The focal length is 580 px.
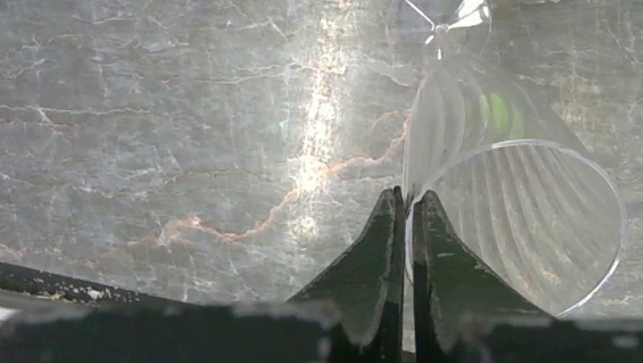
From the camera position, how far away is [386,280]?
0.09m

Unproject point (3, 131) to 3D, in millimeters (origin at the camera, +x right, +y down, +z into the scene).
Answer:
(-202, -34, 407)

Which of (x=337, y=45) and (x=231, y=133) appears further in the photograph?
(x=231, y=133)

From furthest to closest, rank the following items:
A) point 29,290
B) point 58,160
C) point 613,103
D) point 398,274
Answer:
point 29,290 → point 58,160 → point 613,103 → point 398,274

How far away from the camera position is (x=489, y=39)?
1.085 ft

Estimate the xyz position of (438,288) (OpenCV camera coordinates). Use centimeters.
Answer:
(1.8, 1.6, 8.5)

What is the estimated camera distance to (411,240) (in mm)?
112

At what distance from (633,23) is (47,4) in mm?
355

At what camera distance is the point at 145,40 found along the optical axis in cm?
36.9

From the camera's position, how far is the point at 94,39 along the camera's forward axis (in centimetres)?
37.5

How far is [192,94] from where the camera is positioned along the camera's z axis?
37.6cm

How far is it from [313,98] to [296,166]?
47mm

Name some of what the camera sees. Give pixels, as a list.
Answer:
- clear ribbed wine glass (517, 212)

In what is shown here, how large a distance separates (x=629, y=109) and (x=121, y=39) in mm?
318

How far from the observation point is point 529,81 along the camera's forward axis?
33.5 centimetres

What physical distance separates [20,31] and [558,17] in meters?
0.33

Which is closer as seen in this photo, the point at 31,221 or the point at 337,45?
the point at 337,45

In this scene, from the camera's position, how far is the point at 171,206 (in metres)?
0.41
